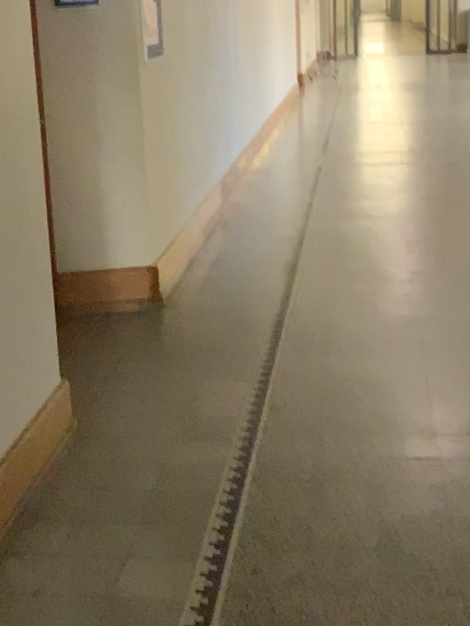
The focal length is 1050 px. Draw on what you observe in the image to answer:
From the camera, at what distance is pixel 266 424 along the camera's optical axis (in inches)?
152

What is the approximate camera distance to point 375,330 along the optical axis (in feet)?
15.8

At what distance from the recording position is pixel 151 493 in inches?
133

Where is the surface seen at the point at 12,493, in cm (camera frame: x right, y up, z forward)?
(-67, -54, 321)

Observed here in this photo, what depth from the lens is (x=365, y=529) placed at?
3.12 metres

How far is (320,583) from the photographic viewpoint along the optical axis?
9.38 feet

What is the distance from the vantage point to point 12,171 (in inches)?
126

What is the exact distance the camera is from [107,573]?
292 cm

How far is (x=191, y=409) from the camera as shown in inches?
159

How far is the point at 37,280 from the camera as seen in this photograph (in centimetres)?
363
